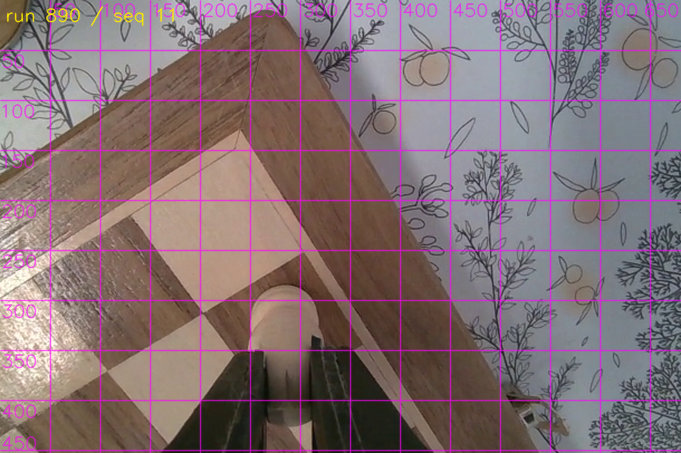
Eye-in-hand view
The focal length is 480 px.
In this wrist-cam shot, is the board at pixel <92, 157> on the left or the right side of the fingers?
left
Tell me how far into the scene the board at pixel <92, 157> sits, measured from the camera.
0.110 m
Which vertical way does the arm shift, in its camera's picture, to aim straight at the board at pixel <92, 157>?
up
